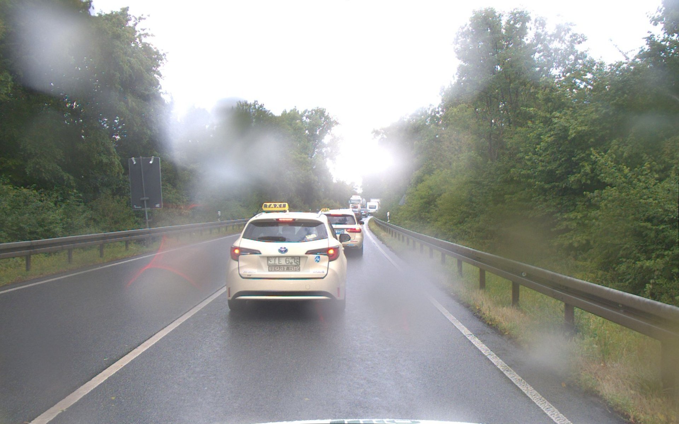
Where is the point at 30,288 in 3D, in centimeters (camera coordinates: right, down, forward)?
(-598, 145, 1087)

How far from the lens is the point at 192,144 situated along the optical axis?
48.2m

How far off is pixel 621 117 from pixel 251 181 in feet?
166

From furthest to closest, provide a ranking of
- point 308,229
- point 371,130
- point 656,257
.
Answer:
point 371,130 > point 656,257 > point 308,229

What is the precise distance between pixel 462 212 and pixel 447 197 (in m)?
1.19

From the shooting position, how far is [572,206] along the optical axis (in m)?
16.0

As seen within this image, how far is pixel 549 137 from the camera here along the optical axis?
1553 cm

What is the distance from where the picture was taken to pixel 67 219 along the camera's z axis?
18445 mm

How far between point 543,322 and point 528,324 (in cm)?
19

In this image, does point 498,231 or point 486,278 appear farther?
point 498,231

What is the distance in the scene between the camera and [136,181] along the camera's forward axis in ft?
76.1

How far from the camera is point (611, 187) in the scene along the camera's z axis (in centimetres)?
1093

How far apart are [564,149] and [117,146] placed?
20522mm

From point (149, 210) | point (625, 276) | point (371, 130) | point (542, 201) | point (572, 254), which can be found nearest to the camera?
point (625, 276)

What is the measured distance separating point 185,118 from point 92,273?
110 feet

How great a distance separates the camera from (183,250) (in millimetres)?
20811

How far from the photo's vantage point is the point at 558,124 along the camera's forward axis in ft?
49.2

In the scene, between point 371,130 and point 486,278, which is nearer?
point 486,278

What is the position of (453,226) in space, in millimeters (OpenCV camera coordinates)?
(5006, 781, 26438)

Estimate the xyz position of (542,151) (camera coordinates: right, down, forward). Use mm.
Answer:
(5826, -1611, 16857)

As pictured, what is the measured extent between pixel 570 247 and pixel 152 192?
52.8 feet

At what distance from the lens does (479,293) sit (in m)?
9.80
